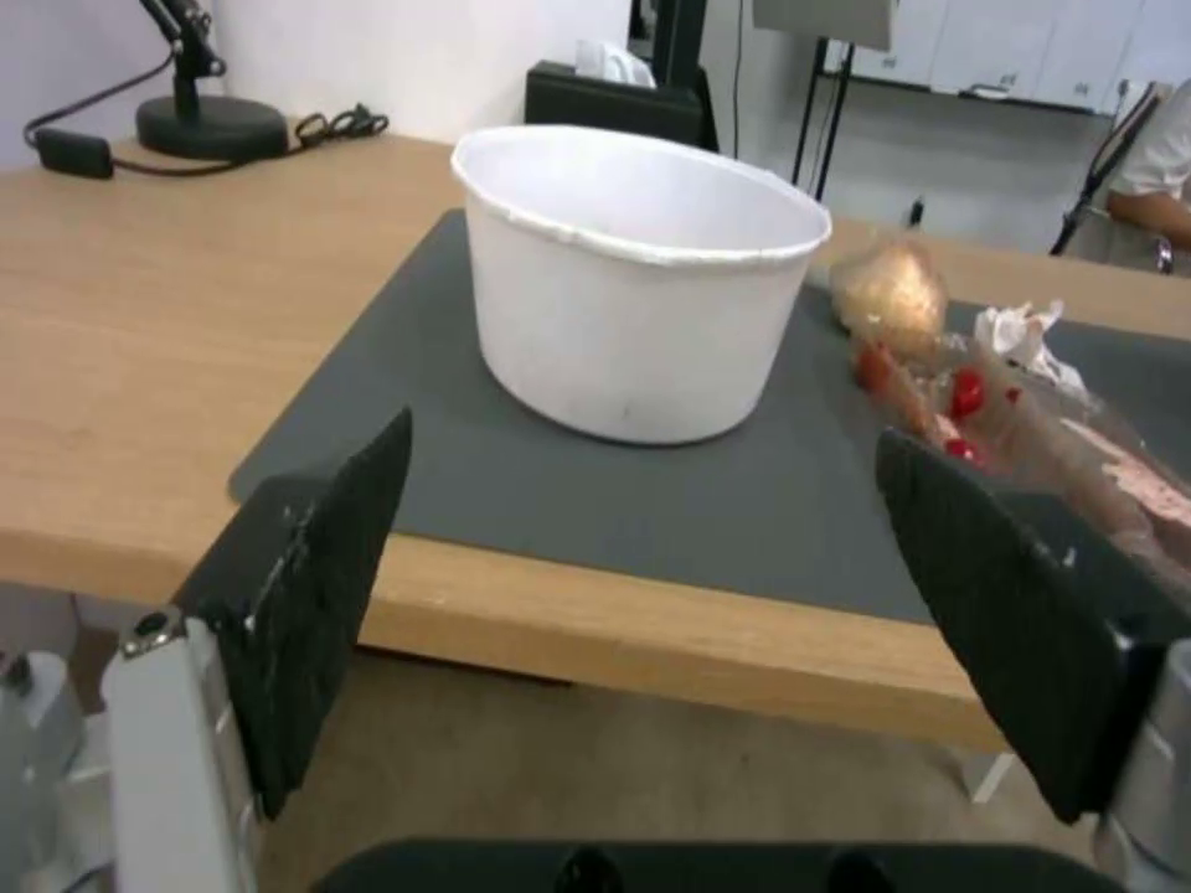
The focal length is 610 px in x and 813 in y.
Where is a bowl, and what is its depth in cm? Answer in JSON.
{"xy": [633, 279], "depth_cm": 28.3}
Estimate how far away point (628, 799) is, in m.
1.052
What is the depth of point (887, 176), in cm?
280.8
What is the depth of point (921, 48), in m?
2.493
